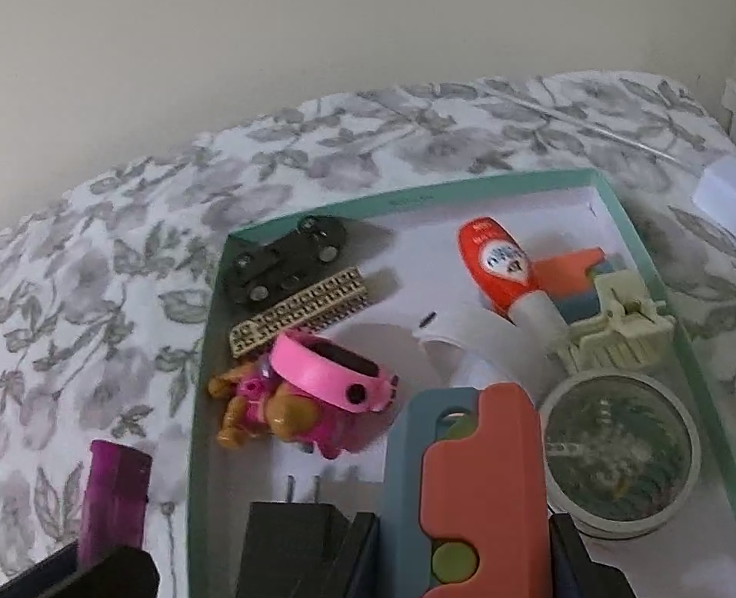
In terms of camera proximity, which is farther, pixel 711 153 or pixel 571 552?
pixel 711 153

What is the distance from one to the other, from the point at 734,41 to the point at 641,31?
0.112m

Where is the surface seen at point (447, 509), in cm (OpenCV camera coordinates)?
(1.7, 4.8, 9.8)

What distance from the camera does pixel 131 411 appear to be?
258 mm

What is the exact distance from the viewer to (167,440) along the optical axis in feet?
0.782

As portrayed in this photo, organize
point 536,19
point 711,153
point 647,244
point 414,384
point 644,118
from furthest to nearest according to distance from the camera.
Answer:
1. point 536,19
2. point 644,118
3. point 711,153
4. point 647,244
5. point 414,384

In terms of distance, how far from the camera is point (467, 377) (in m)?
0.209

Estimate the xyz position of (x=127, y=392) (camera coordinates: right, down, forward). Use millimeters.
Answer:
(-154, 50, 268)

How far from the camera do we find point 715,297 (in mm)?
214

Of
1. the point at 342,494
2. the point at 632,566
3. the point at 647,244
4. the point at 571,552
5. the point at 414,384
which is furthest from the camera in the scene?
the point at 647,244

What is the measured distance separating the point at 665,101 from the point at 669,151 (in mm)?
92

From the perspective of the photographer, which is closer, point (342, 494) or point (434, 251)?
point (342, 494)

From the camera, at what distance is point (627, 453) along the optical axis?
0.501ft

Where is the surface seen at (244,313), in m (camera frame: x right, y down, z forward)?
(-0.071, 0.006, 0.264)

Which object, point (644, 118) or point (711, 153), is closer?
point (711, 153)

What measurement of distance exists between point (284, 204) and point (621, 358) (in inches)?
9.74

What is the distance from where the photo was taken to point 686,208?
0.260 m

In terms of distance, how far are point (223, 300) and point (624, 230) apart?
0.222 meters

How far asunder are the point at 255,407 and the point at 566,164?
25.5 cm

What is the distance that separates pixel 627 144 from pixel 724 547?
29.0cm

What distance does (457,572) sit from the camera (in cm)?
8.8

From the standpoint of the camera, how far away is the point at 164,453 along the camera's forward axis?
0.234m

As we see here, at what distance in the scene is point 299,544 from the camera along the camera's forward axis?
0.159 meters
